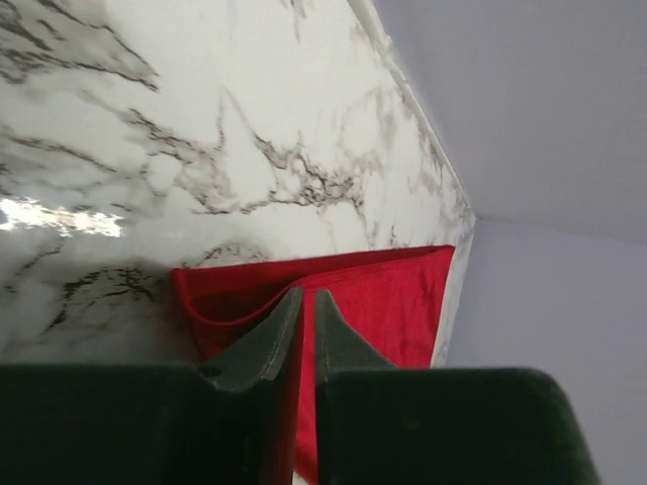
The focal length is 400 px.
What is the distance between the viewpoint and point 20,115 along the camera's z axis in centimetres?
7.2

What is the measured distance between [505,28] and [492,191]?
0.342 meters

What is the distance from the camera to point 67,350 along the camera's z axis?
0.088 meters

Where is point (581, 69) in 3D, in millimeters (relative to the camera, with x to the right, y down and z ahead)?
(139, -97, 213)

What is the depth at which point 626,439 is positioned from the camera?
0.606 metres

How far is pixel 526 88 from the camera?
0.245m

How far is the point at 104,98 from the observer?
3.31 inches

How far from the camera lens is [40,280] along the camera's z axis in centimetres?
8.0

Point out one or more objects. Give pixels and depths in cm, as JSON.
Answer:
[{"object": "napkin", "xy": [374, 303], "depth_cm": 26.8}]

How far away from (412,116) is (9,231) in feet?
0.803

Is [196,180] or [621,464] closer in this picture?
[196,180]

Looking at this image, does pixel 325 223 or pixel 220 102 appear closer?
pixel 220 102

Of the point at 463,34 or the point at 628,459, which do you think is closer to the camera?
the point at 463,34

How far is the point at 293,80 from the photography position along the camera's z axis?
14.3cm

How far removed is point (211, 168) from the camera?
0.116 m

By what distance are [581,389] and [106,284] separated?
751 mm

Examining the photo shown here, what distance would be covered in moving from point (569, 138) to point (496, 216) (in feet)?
1.245

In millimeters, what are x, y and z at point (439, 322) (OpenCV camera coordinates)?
(161, 107, 562)
